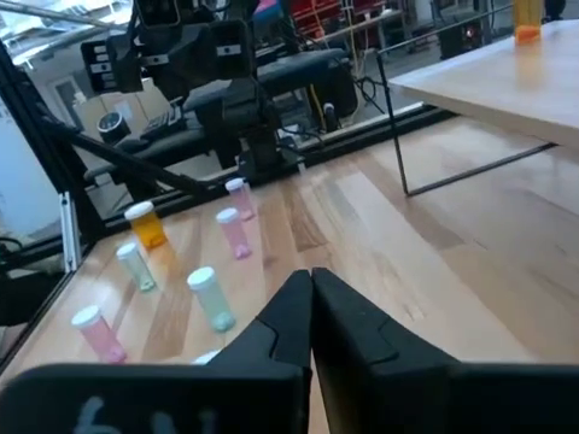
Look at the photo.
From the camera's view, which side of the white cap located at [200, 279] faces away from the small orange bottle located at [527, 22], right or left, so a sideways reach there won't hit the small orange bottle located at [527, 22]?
left
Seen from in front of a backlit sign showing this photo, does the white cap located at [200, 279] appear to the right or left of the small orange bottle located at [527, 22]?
left
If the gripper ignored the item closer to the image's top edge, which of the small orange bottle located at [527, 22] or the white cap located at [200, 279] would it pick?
the white cap
